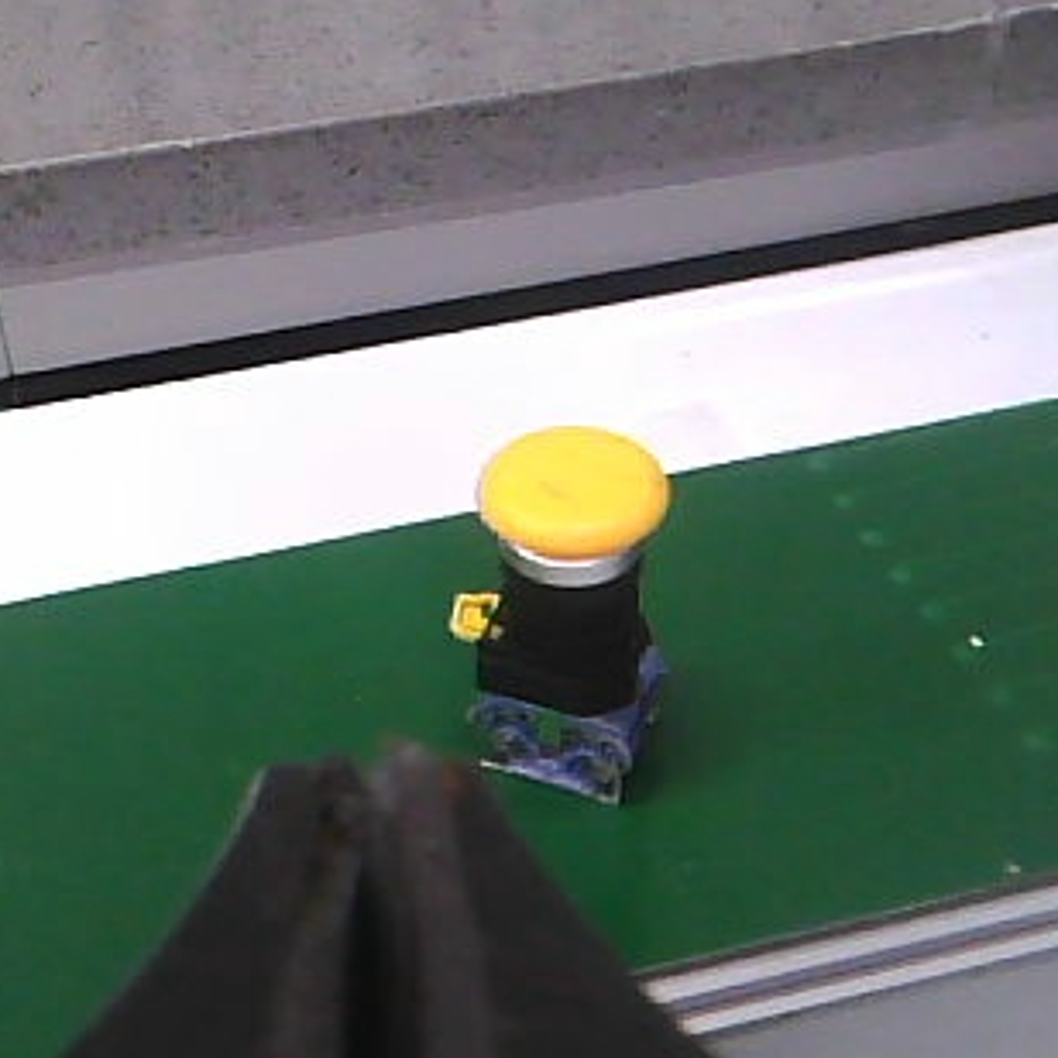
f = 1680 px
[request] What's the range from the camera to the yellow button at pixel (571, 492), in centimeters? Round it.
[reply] 32 centimeters
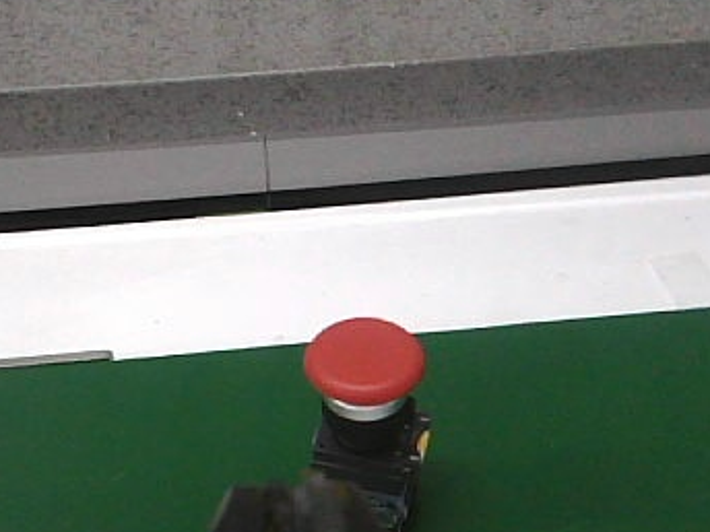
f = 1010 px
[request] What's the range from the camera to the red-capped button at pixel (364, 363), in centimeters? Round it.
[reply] 32 centimeters
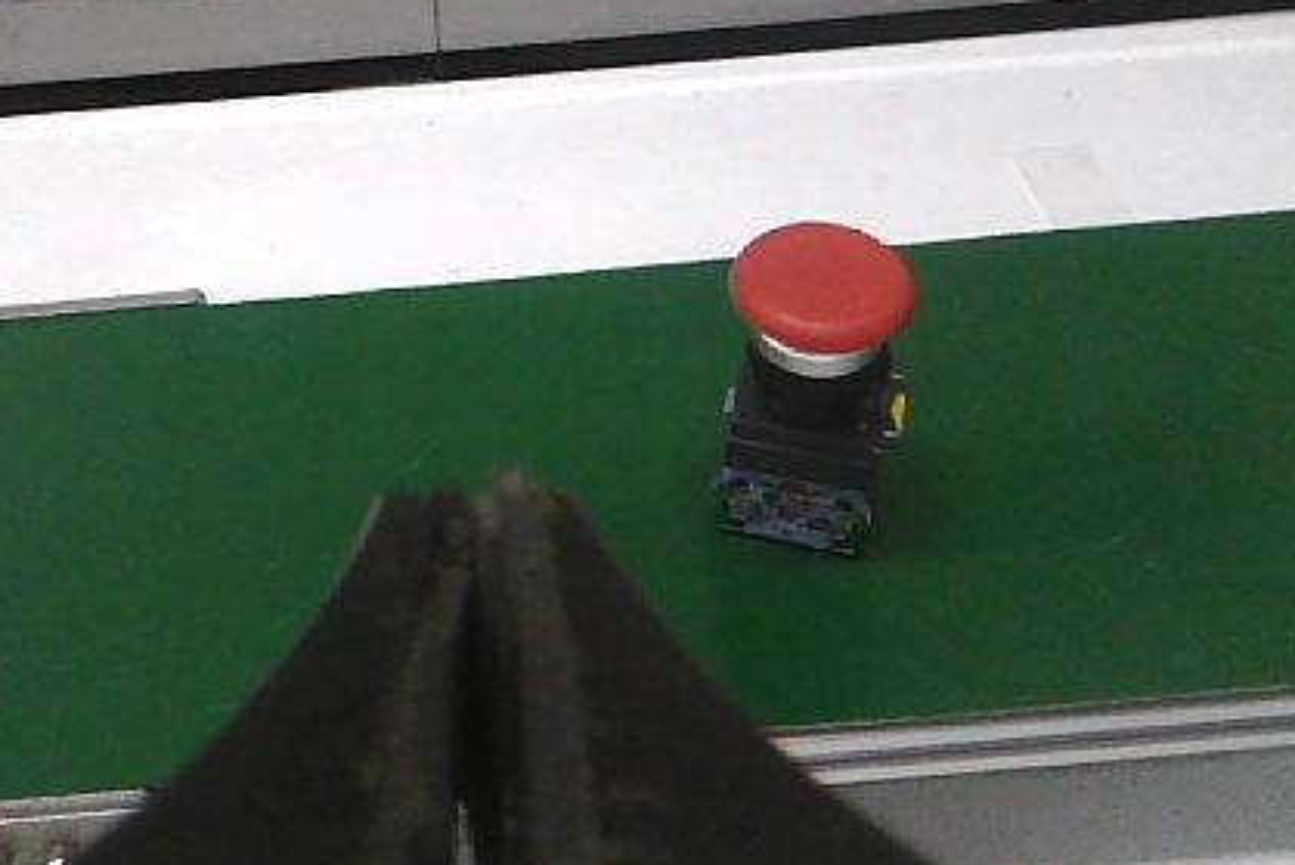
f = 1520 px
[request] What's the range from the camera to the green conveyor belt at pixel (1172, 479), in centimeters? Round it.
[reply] 37 centimeters
